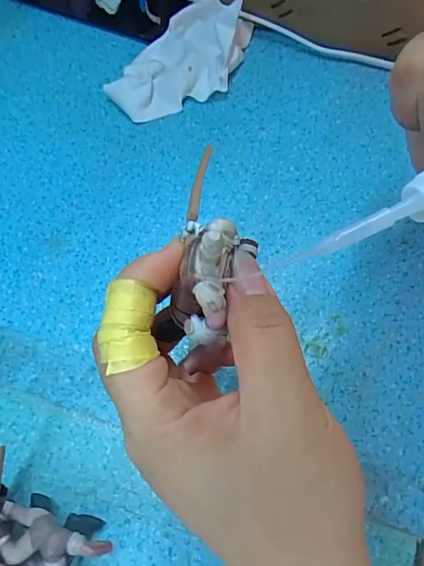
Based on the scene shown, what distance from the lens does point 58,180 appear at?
29.3 centimetres

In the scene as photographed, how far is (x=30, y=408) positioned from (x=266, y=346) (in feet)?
0.534

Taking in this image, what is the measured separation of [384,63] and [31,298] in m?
0.301

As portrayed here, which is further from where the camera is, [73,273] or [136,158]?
[136,158]

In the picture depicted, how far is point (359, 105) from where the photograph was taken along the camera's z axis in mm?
314

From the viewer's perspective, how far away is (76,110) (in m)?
0.317

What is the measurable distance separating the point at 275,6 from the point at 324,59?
52mm

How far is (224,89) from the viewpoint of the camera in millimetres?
313

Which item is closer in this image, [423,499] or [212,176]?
[423,499]

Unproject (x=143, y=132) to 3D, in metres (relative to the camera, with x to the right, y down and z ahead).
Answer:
(-0.050, -0.107, 0.307)

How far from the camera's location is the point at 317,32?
32.7 centimetres

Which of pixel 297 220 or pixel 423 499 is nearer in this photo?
pixel 423 499

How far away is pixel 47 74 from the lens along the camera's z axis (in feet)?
1.092

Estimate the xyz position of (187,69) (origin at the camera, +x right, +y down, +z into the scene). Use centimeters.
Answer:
(-1.9, -15.3, 31.3)

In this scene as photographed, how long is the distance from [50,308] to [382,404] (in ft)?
0.662

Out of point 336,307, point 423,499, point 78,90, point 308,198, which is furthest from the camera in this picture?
point 78,90

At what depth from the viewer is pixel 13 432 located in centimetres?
22.2

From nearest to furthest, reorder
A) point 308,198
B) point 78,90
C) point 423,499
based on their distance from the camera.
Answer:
point 423,499 < point 308,198 < point 78,90

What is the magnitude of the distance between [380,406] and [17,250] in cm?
24.1

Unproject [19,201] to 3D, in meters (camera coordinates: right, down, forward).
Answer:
(-0.132, -0.055, 0.285)

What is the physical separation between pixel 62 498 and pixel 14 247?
15.8 centimetres

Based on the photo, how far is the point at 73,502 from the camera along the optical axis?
20.8 cm

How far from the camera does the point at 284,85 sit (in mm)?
325
